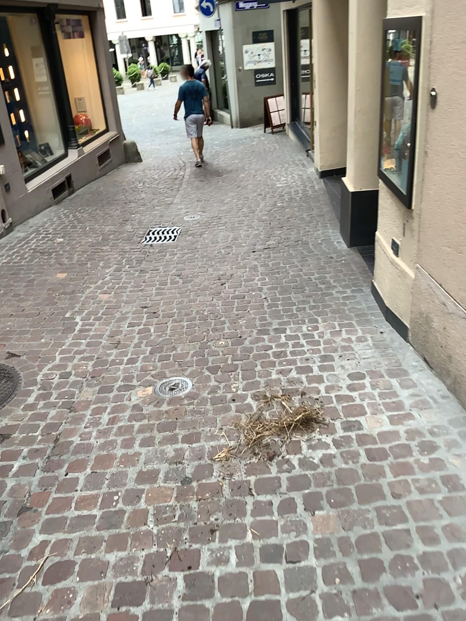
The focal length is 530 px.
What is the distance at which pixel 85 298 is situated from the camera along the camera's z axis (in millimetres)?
4169

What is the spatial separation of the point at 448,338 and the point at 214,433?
1174 mm

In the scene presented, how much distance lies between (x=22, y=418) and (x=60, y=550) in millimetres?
984

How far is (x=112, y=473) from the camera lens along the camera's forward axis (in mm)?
2298

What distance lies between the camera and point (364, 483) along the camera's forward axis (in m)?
2.06

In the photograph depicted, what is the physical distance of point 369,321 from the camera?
340cm

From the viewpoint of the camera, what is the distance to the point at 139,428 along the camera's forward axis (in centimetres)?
257

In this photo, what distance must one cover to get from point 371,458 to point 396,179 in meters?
1.70

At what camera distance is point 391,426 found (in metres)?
2.36

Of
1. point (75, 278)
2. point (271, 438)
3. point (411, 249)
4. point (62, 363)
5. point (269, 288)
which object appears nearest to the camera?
point (271, 438)

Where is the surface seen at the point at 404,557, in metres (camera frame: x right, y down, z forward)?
(0.55, 0.80, 1.73)

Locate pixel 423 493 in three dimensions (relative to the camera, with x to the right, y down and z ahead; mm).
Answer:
(708, 677, 1974)

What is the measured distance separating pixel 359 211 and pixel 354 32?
1.37m

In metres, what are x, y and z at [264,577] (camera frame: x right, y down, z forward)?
(0.10, 0.87, 1.73)

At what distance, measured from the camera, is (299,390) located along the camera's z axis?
2724mm

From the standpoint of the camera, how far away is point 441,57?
2.19 meters

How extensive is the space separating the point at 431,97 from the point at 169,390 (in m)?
1.90

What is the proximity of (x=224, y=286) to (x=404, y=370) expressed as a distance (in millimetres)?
1767

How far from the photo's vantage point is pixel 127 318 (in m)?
3.78

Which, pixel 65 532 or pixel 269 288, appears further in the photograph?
pixel 269 288

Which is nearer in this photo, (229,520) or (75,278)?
(229,520)

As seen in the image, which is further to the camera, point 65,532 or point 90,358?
point 90,358

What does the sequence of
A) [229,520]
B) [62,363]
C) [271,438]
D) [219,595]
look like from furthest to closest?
[62,363], [271,438], [229,520], [219,595]
